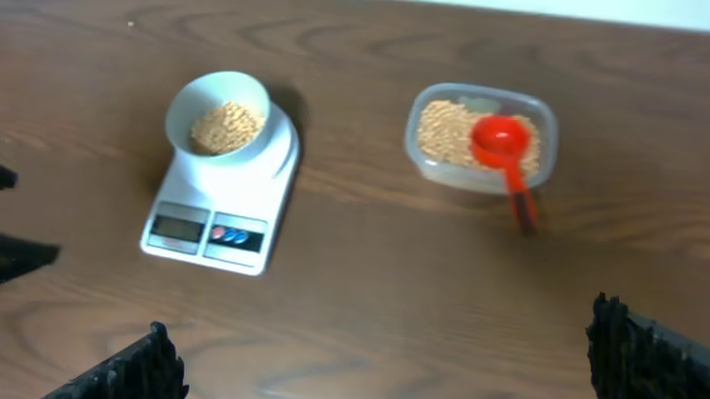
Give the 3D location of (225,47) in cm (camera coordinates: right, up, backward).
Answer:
(-19.5, 23.0, -63.6)

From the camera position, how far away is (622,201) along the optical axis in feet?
1.591

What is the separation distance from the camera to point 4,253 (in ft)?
0.937

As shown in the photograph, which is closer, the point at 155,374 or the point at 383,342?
the point at 155,374

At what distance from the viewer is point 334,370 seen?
435 mm

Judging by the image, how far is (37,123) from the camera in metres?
0.606

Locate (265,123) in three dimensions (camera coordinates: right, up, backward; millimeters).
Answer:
(-100, 86, -472)

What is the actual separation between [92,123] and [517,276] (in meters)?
0.602

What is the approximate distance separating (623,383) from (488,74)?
563 millimetres

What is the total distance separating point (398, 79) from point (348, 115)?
3.57 inches

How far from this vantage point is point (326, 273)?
47.9 centimetres

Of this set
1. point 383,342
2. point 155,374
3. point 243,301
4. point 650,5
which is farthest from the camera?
point 650,5

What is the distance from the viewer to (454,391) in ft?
1.366

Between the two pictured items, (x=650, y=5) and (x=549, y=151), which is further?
(x=650, y=5)

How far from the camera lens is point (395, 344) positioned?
44.0cm

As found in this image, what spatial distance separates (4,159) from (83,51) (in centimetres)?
19.9

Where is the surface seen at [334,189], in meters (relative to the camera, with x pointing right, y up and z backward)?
(-0.025, 0.012, -0.521)

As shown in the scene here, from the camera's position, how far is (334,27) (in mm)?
636

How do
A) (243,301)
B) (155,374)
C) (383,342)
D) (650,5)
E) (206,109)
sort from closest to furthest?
1. (155,374)
2. (383,342)
3. (243,301)
4. (206,109)
5. (650,5)

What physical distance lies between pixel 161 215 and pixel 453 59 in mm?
442

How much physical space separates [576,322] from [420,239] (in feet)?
0.620

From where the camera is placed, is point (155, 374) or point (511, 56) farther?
point (511, 56)

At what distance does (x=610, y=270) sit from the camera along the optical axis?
17.83 inches
